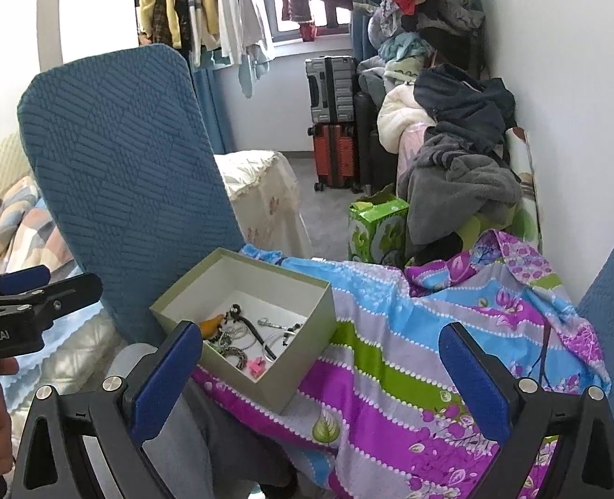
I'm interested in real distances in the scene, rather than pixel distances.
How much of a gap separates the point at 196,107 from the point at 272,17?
1933mm

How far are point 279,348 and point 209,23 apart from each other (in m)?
1.463

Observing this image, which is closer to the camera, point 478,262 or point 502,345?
point 502,345

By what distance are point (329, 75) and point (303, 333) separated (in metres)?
1.446

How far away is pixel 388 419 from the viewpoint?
0.313 metres

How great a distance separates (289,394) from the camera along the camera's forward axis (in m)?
0.352

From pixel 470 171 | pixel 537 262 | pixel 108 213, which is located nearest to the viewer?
pixel 108 213

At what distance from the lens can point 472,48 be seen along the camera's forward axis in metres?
0.943

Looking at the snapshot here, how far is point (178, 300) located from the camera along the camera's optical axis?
1.458ft

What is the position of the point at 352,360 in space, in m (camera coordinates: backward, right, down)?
(-0.377, 0.063, 0.157)

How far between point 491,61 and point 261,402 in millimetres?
1607

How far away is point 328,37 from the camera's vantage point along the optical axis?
1593 mm

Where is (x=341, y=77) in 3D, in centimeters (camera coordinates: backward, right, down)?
(-132.5, 18.2, -92.4)

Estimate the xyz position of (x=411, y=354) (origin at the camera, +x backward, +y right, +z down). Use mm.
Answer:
(-391, 157, 160)

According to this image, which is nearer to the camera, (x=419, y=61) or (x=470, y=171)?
(x=470, y=171)

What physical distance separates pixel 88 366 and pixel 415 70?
153.1cm

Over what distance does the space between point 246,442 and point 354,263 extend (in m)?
0.406

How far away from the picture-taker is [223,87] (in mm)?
2130

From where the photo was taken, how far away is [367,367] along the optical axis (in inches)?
14.75

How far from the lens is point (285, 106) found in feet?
6.959

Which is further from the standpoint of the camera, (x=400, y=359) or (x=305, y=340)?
(x=400, y=359)

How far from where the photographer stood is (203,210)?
1.708 feet

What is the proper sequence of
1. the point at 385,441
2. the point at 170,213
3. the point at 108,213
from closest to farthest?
the point at 385,441, the point at 108,213, the point at 170,213
